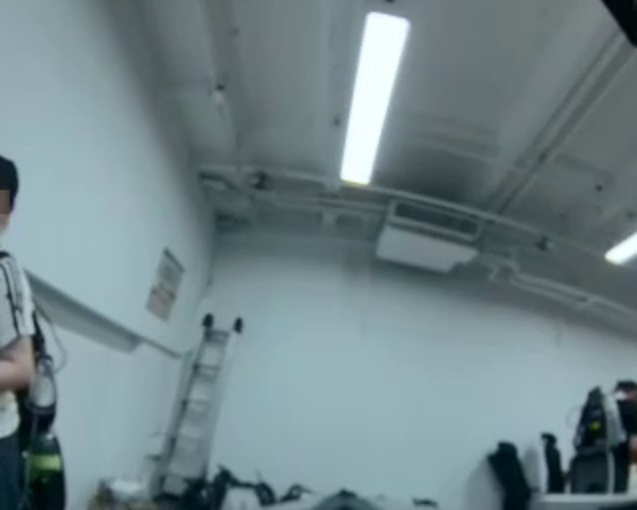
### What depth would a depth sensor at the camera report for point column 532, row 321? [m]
3.09 m

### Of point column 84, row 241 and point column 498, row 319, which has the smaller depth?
Point column 84, row 241

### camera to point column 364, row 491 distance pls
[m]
2.13 m

